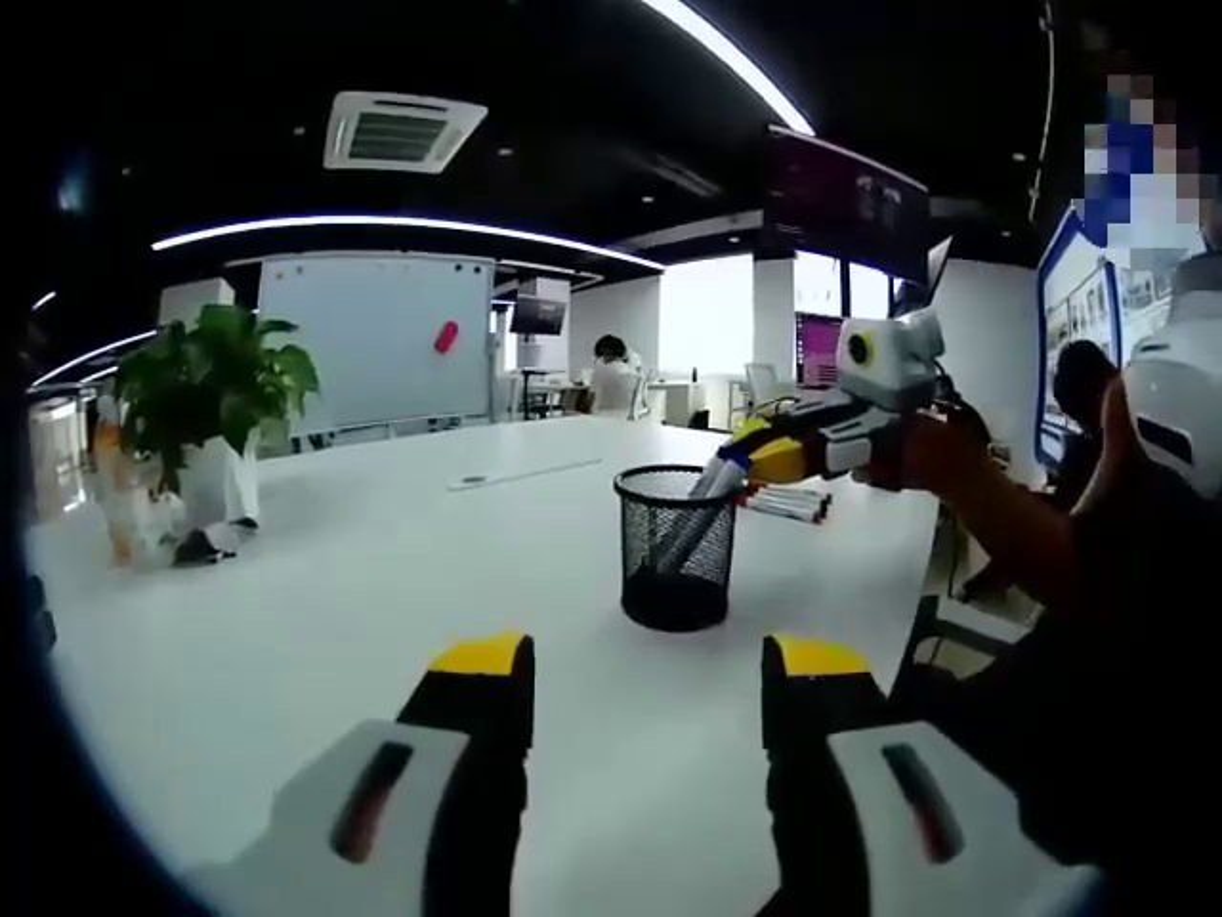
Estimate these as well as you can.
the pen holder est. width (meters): 0.076
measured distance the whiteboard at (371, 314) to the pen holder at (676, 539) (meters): 1.353
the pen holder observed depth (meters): 0.250
